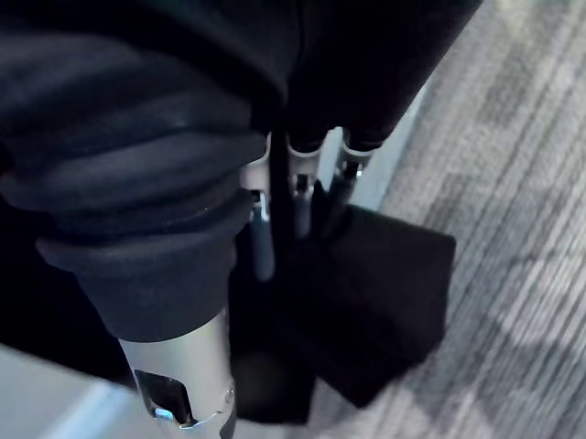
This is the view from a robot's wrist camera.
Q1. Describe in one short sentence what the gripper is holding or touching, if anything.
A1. Its metal fingertips reach over a black angular object, but it isn't clear whether they are gripping it.

Q2. If you measured straight from the point at <204, 415> to the spot at <385, 302> with a ruler, what would you get?
A2. about 12.4 cm

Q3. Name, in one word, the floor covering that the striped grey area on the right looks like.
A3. Carpet

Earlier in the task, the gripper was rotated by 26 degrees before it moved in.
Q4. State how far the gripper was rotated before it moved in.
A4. 26 degrees

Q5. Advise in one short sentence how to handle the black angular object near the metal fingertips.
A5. Close the fingers on it slowly and gently, since its material and stiffness are hard to tell.

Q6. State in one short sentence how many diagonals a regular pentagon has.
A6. A regular pentagon has five diagonals.

